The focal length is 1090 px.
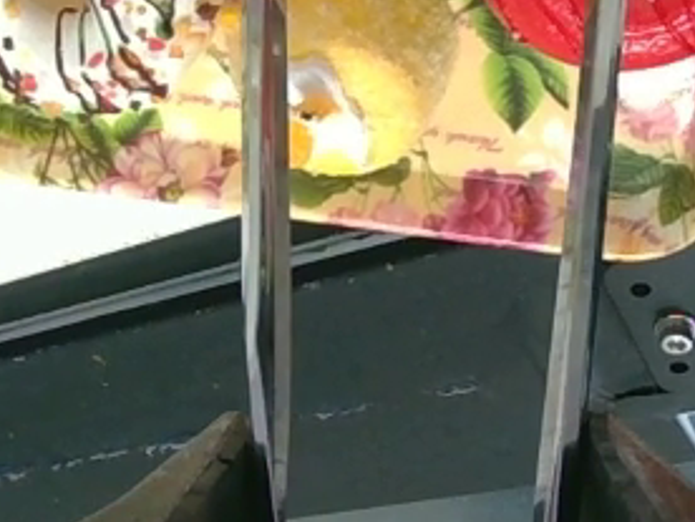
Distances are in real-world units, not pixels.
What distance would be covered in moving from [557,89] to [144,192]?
11.7 cm

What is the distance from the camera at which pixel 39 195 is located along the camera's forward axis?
342 millimetres

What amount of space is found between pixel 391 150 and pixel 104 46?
2.72 inches

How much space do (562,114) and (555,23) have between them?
6.0 cm

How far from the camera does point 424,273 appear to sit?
1.131 feet

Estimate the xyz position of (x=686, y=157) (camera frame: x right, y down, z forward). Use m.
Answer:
(0.090, -0.027, 0.283)

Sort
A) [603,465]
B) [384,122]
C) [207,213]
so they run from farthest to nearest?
[207,213] > [384,122] > [603,465]

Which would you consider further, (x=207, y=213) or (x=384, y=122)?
(x=207, y=213)

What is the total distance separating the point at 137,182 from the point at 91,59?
6.4 cm

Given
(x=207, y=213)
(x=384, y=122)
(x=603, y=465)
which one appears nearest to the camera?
(x=603, y=465)

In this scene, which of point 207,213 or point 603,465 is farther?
point 207,213

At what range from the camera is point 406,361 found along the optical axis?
379 mm

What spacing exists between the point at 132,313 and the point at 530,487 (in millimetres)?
168

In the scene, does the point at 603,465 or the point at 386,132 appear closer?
the point at 603,465

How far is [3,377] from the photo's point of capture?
0.430m

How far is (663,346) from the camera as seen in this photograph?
333 mm

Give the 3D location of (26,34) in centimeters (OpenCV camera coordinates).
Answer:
(-7.2, -5.1, 25.2)

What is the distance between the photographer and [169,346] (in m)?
0.397

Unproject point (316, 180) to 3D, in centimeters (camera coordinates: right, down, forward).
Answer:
(-0.8, -2.2, 30.5)

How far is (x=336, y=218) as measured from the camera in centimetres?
30.3

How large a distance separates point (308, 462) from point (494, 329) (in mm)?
117

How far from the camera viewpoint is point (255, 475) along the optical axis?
0.435 feet

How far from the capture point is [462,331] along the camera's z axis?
36.2cm
